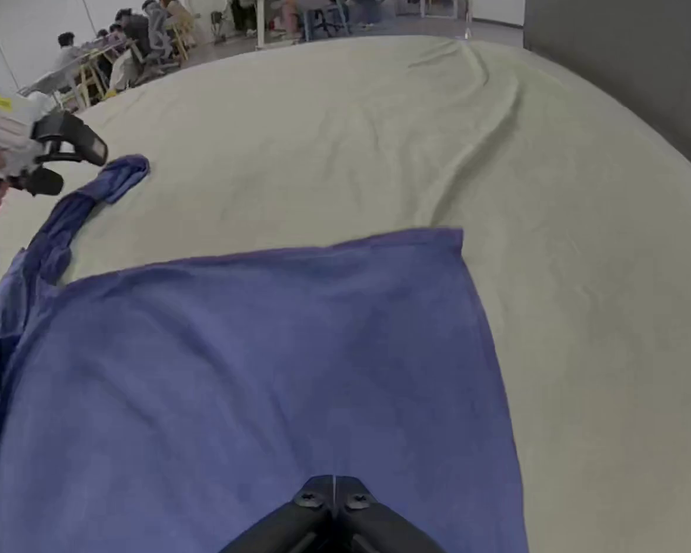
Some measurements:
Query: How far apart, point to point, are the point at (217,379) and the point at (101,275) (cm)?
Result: approx. 18.9cm
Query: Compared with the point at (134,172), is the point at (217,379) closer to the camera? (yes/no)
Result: yes
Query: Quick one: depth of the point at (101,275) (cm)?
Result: approx. 26.8cm
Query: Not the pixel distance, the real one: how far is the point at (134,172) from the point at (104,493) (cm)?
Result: approx. 40.4cm
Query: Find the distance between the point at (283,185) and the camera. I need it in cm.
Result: approx. 32.8cm
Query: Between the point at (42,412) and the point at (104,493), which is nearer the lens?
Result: the point at (104,493)
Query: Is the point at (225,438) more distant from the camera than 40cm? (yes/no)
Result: no
